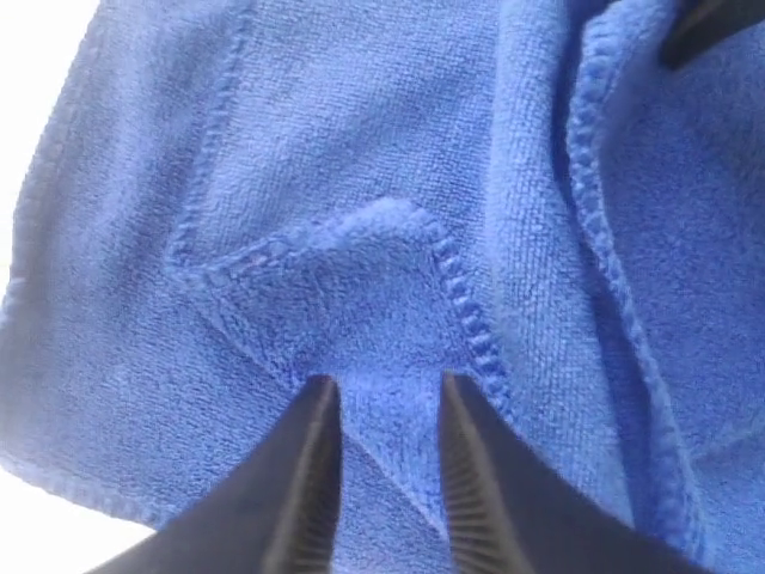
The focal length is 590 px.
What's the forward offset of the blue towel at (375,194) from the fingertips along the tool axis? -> ~32 mm
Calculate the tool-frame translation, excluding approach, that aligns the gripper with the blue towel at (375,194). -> left: 3 mm, up: 38 mm
